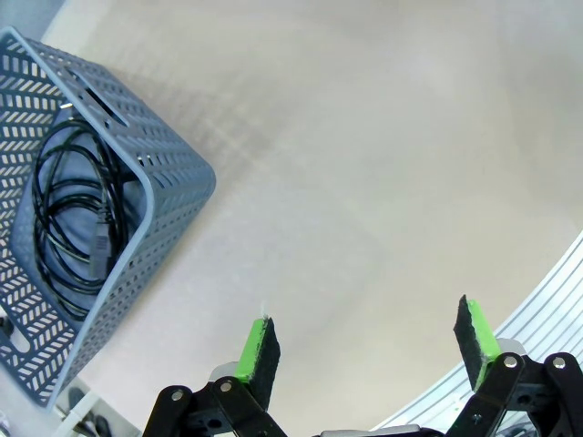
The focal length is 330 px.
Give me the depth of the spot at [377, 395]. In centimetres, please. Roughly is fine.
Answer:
32 cm.
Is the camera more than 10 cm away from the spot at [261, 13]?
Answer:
Yes.
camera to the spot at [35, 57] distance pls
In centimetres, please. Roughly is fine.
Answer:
15 cm.
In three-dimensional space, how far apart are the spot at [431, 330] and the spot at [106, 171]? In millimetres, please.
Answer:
332 mm.
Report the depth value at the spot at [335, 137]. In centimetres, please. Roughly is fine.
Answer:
27 cm.
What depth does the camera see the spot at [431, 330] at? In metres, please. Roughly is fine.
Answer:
0.29 m.
